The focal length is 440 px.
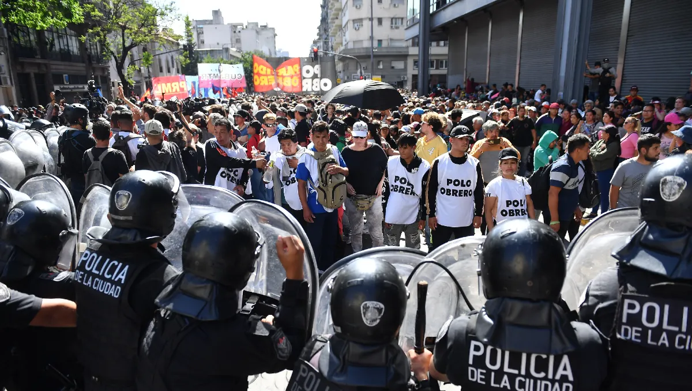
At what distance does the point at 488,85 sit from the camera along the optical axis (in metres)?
24.7

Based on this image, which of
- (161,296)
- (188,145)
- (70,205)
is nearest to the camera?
(161,296)

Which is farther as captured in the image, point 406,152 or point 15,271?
point 406,152

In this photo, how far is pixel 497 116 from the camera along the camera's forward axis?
9.69 meters

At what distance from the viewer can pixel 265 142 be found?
7.10 m

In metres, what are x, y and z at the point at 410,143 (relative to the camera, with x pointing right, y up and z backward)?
(0.73, 0.59, -4.96)

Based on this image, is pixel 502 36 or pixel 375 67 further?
pixel 375 67

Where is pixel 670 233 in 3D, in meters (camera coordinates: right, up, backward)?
(1.20, -0.14, -1.62)

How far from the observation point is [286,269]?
1966 mm

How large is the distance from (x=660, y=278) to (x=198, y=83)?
2204cm

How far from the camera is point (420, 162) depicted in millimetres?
5133

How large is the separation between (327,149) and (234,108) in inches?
391

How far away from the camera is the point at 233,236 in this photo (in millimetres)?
1829

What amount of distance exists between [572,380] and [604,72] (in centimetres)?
1416

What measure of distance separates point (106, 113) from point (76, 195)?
7056 mm

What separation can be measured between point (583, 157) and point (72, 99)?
38981mm

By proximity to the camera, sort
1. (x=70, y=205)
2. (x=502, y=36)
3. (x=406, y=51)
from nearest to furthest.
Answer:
(x=70, y=205), (x=502, y=36), (x=406, y=51)

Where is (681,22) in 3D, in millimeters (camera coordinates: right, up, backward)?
(9204, 4748, -11953)

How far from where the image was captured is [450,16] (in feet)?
84.7

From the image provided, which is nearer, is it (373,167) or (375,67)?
(373,167)

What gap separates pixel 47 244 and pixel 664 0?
1577 cm

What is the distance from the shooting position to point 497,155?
20.6 ft

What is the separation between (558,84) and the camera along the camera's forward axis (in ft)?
43.8
